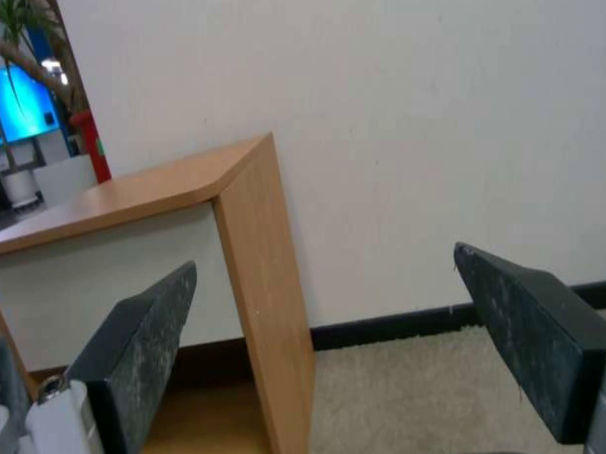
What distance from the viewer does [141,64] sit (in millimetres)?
703

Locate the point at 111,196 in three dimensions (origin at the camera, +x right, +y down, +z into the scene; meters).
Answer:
(-0.308, -0.037, 0.509)

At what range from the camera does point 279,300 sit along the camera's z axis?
1.881ft

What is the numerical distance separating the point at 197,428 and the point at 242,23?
24.75 inches

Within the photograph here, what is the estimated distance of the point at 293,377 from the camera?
1.957 ft

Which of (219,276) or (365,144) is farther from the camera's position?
(365,144)

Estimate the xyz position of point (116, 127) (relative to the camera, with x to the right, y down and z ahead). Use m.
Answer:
(-0.439, -0.176, 0.747)

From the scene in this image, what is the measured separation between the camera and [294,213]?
77.0 cm

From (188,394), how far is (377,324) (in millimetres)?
481

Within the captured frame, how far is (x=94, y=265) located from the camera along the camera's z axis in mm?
439

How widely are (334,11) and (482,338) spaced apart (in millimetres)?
667

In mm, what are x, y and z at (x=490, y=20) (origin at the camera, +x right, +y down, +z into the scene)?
(368, -304, 625)

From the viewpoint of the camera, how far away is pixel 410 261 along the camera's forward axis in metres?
0.784

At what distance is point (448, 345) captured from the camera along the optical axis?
0.796 meters

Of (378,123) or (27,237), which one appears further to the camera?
(378,123)

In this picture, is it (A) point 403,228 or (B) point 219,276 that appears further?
(A) point 403,228

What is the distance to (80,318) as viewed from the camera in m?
0.471

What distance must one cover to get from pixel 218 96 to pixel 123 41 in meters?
0.222

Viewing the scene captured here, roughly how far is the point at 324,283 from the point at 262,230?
33.7 cm

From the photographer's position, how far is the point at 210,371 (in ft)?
2.494

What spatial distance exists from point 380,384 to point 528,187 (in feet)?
1.546

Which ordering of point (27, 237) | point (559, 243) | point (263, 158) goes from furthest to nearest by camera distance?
point (559, 243) > point (263, 158) > point (27, 237)

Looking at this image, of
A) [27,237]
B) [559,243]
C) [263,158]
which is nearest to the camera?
[27,237]
